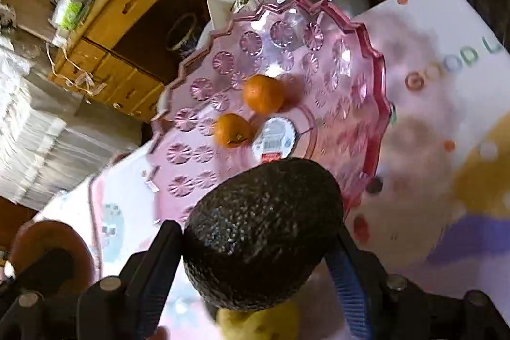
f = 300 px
With +z pointing forward from the camera, does the dark avocado have the lesser z coordinate compared with the small orange at (263, 92)?
1: no 2: yes
2
Stretching a string straight from the camera to each, which of the small orange at (263, 92) or the dark avocado needs more string?
1: the small orange 2: the dark avocado
1
